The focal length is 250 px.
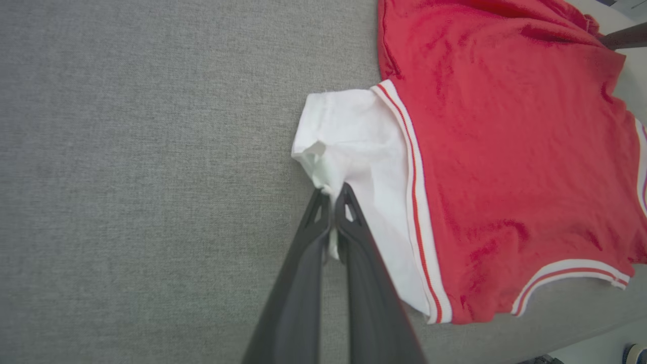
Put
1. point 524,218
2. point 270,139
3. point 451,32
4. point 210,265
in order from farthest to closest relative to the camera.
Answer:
point 451,32, point 524,218, point 270,139, point 210,265

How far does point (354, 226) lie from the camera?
7.7 centimetres

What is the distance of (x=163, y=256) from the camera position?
134 mm

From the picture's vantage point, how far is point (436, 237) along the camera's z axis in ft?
0.557

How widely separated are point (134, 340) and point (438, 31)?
0.310m

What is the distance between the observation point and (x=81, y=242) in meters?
0.125

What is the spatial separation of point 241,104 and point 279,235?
88mm

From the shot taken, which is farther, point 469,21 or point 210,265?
point 469,21

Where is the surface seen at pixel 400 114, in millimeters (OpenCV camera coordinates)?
(56, -43, 179)

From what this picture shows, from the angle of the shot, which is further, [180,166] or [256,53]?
[256,53]

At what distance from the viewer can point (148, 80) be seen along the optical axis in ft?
0.493

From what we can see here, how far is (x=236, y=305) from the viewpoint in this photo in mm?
139

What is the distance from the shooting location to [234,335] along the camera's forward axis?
13.7cm

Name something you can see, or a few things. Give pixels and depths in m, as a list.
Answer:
- white sleeve (354,146): 0.163 m

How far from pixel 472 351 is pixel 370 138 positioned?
16.8 centimetres

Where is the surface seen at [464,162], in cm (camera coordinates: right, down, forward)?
(11.0, -0.9, 19.0)

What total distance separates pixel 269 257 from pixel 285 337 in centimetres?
10.0

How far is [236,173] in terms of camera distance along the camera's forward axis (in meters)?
0.151
